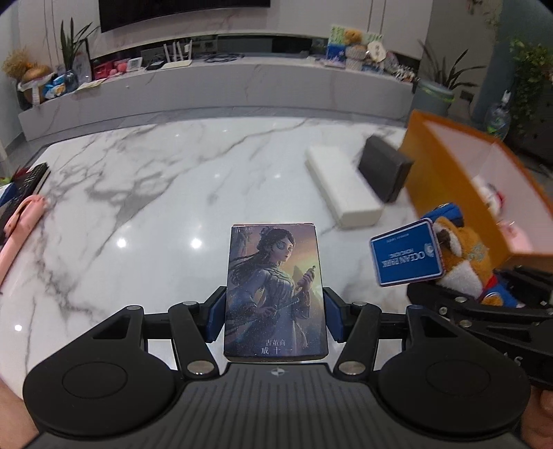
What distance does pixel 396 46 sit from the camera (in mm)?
1265

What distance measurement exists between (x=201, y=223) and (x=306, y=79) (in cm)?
134.8

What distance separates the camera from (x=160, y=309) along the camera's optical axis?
0.220 metres

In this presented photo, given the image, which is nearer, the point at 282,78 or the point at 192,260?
the point at 192,260

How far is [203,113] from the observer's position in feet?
4.421

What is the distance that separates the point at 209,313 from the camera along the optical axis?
0.338 ft

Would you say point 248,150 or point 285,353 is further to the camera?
point 248,150

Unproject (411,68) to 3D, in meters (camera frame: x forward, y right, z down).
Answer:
(1.357, 0.916, -1.120)

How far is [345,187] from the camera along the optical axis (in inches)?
12.31

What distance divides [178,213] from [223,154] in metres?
0.140

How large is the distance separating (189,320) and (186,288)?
0.168 m

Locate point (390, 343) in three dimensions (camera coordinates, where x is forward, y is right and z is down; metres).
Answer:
(0.207, 0.103, 0.106)

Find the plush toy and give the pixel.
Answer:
[459,262]

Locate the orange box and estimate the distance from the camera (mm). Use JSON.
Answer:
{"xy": [449, 165], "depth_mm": 241}

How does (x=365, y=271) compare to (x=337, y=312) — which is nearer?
(x=337, y=312)

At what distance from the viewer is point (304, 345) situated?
0.111m

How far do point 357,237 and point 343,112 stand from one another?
1.415m

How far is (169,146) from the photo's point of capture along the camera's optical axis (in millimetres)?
409

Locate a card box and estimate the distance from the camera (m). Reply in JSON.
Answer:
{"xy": [274, 294], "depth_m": 0.126}

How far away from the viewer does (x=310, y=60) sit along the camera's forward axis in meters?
1.335

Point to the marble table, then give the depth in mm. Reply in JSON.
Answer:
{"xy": [155, 193], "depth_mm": 328}

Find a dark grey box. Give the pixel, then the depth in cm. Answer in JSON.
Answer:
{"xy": [384, 169], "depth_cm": 30.6}

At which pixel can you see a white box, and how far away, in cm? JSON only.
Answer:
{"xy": [341, 186], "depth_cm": 31.4}
